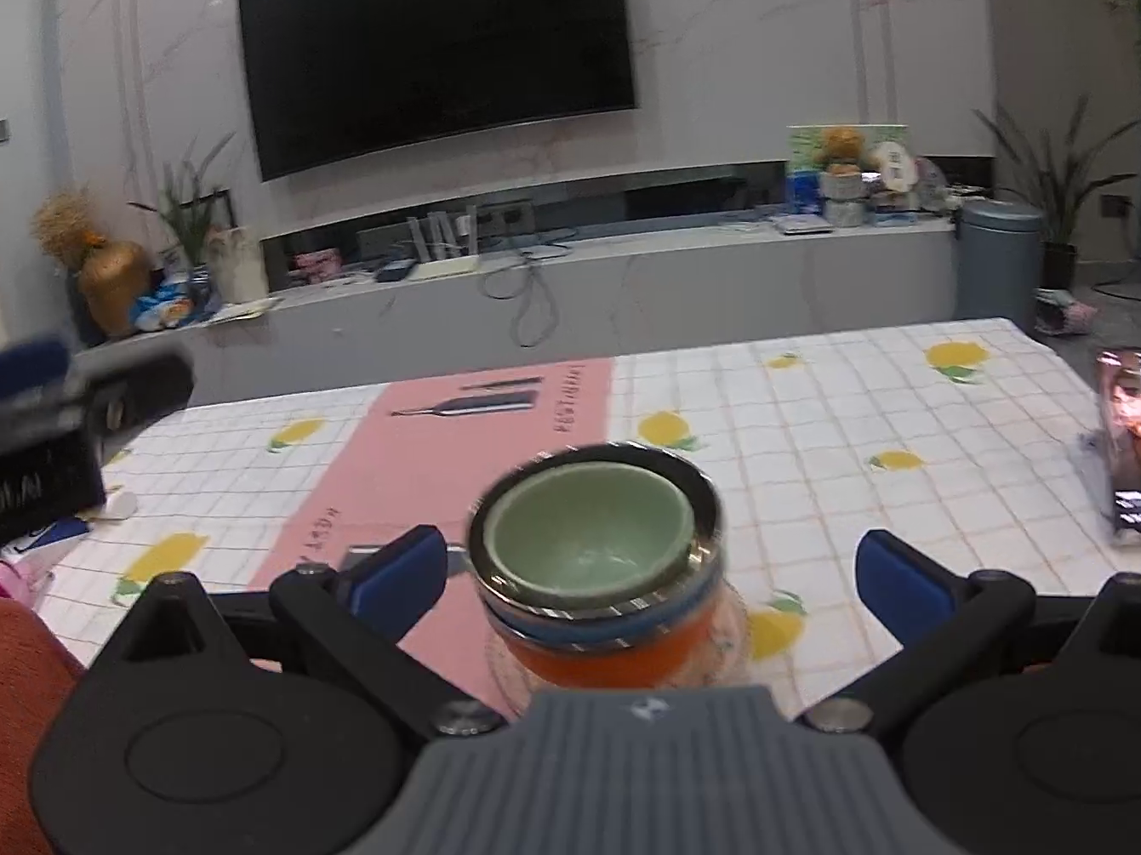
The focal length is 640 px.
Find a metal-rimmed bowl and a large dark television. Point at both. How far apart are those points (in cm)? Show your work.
Metal-rimmed bowl: pixel (707, 503), depth ≈ 30.0 cm
Large dark television: pixel (443, 22), depth ≈ 150.3 cm
Difference in the image plane ≈ 122.0 cm
Depth difference = 150.3 − 30.0 = 120.3 cm
Distance = √(difference in the image plane² + depth difference²) = √(122.0² + 120.3²) = 171.3 cm
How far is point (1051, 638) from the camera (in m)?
0.075
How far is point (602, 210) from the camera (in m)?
1.877
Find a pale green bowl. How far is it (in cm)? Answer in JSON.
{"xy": [588, 532], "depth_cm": 31.3}
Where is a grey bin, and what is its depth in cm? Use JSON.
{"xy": [1001, 260], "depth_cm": 147.7}
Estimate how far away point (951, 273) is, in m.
1.701
